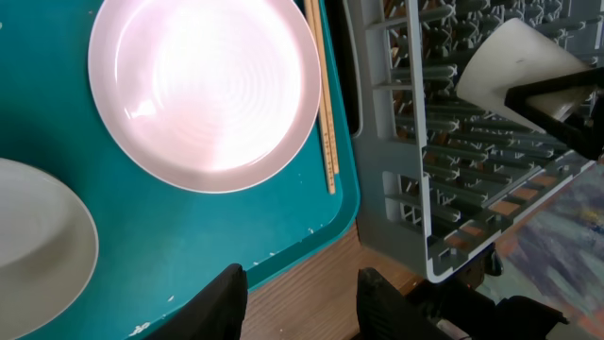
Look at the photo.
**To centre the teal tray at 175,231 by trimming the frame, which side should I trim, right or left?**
right

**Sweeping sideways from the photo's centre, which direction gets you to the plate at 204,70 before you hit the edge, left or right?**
left

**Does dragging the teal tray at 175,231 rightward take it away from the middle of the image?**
no

